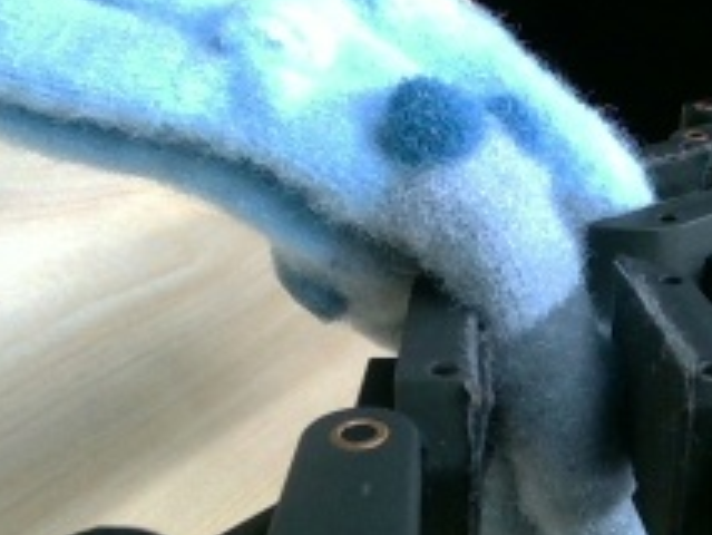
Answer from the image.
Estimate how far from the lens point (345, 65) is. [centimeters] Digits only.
8.9
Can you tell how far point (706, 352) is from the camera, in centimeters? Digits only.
6.7
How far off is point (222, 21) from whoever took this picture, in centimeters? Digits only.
8.7
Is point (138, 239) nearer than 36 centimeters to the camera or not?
yes
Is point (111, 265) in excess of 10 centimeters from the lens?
yes
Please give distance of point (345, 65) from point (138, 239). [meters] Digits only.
0.161
